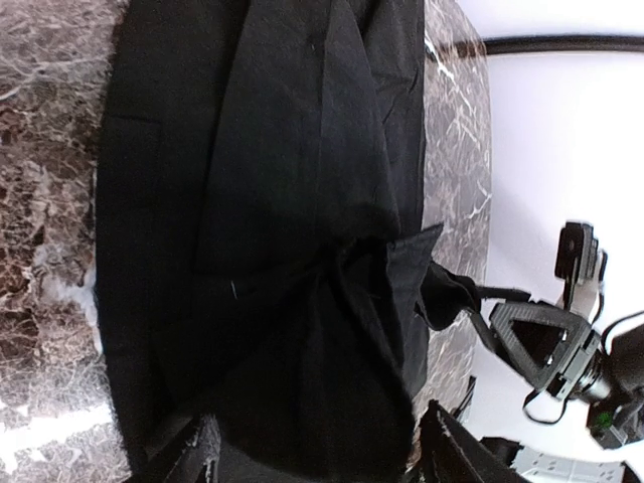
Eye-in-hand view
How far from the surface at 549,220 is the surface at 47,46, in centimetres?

Around 74.1 cm

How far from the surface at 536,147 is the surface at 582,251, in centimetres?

Around 44.7 cm

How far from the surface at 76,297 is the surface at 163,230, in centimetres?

Around 4.4 cm

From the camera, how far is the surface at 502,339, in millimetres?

Around 216 mm

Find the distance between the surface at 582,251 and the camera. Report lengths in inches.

Around 9.0 in

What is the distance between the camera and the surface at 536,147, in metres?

Around 0.568 m

